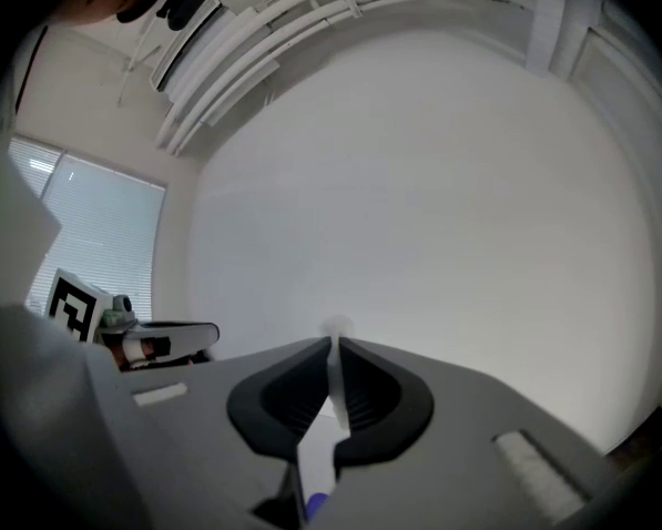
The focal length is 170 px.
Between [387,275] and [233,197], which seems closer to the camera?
[387,275]

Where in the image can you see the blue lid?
(315, 507)

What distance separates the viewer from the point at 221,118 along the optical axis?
3.735 ft

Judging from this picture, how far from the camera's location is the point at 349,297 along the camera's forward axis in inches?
19.85

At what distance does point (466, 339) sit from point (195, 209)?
1886mm

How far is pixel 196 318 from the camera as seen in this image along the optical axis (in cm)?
97.1

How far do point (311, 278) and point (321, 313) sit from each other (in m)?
0.121

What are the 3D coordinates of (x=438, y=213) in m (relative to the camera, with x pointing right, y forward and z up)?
(0.300, 0.404, 0.143)

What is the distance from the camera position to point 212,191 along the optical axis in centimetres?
106.9

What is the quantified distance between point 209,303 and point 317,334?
779 millimetres

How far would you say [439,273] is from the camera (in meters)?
0.394

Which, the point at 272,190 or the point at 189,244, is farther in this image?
the point at 189,244

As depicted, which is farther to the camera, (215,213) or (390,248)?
(215,213)

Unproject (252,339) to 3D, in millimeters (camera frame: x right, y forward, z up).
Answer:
(-354, 685, -337)

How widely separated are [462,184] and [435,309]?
0.367 m

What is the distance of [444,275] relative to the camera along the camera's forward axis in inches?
15.29

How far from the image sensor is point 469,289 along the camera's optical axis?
35.4 cm

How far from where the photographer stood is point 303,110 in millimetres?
715
